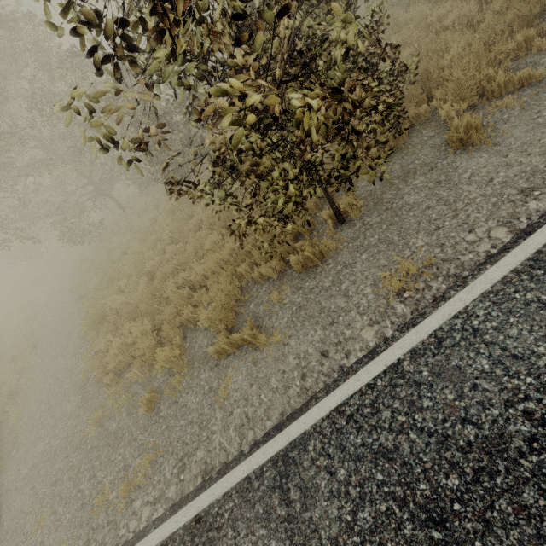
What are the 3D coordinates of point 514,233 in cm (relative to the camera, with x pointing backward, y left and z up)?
(-319, -283, 46)

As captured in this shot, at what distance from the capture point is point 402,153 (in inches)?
211

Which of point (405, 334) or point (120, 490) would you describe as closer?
point (405, 334)

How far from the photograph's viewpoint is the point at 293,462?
9.70 feet

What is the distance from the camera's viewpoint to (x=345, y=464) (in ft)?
8.71

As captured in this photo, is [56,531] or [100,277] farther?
[100,277]

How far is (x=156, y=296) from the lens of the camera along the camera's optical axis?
7.15 meters

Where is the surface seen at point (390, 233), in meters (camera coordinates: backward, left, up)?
(-4.32, -1.86, 0.63)

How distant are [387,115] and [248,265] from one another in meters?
3.94

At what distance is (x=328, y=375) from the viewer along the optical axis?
136 inches

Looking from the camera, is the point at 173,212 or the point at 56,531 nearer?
the point at 56,531

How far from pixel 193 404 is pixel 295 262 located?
297 centimetres

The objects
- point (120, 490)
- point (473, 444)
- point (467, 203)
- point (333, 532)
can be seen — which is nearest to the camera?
point (473, 444)

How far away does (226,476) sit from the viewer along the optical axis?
3.32 meters

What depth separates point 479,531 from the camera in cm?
193

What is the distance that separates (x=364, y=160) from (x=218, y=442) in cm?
606

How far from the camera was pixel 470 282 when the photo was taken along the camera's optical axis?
305 centimetres

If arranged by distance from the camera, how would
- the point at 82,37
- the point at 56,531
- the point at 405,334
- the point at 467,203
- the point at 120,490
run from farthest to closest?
the point at 56,531, the point at 120,490, the point at 467,203, the point at 405,334, the point at 82,37

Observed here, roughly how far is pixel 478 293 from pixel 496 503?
1830mm

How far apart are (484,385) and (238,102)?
2.96 m

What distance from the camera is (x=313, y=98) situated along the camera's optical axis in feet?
4.94

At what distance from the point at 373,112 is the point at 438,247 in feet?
6.81

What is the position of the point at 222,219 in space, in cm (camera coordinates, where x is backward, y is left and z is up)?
(-768, 143, 150)
